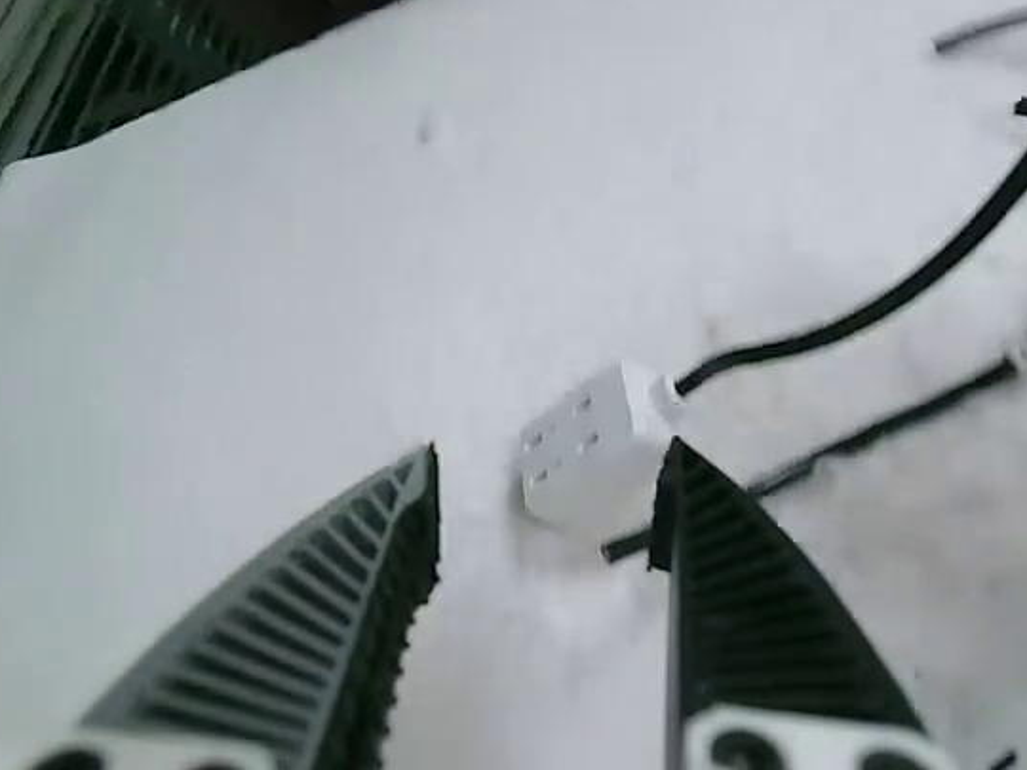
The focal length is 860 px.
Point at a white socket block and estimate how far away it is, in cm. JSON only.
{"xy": [588, 457], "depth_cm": 24.4}
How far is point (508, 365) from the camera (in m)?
0.30
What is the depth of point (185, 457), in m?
0.35
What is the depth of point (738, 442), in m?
0.25
